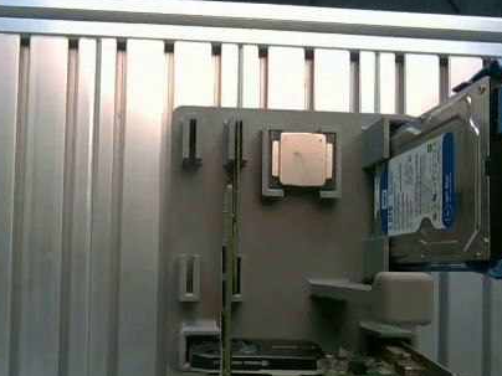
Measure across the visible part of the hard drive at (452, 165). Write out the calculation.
Actual size ≈ 10.3 cm
Edges: (447, 264), (457, 93)
Apparent size = √((457 - 447)² + (264 - 93)²) = 171 px
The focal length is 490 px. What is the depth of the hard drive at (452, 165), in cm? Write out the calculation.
Distance from the camera = focal length · actual size / apparent size = 490 · 10.3 / 171 = 29.5 cm
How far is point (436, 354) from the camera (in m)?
0.42
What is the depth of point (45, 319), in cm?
39.6
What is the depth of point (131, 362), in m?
0.40
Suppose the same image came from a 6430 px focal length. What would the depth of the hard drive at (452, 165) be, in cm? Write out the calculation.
Distance from the camera = focal length · actual size / apparent size = 6430 · 10.3 / 171 = 387.3 cm
